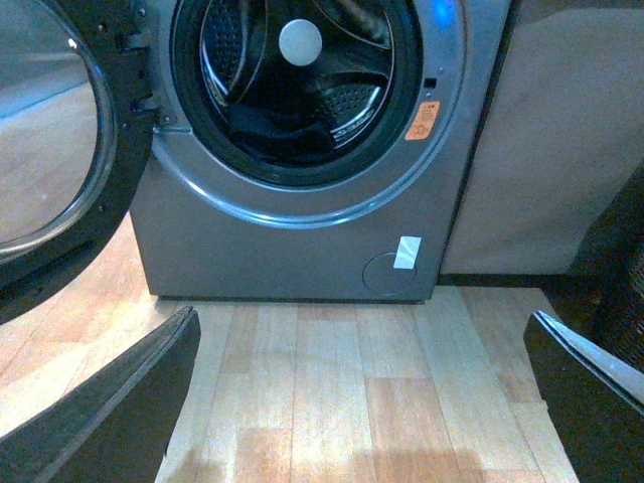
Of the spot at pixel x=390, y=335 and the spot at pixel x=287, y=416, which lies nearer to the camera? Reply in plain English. Of the spot at pixel x=390, y=335 and the spot at pixel x=287, y=416, the camera is closer to the spot at pixel x=287, y=416.
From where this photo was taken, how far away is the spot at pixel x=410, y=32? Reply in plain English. The spot at pixel x=410, y=32 is at a depth of 24 inches.
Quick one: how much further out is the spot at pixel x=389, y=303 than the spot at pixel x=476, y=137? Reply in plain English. The spot at pixel x=389, y=303 sits deeper in the scene than the spot at pixel x=476, y=137, by 9 inches.
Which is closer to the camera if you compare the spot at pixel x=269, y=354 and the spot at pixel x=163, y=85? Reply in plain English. Of the spot at pixel x=269, y=354 and the spot at pixel x=163, y=85, the camera is closer to the spot at pixel x=163, y=85.
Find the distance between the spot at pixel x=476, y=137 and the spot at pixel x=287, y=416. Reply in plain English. The straight-line distance between the spot at pixel x=476, y=137 and the spot at pixel x=287, y=416 is 23 inches.
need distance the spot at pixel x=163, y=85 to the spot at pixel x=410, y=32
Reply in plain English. distance from the spot at pixel x=163, y=85 to the spot at pixel x=410, y=32 is roughly 15 inches
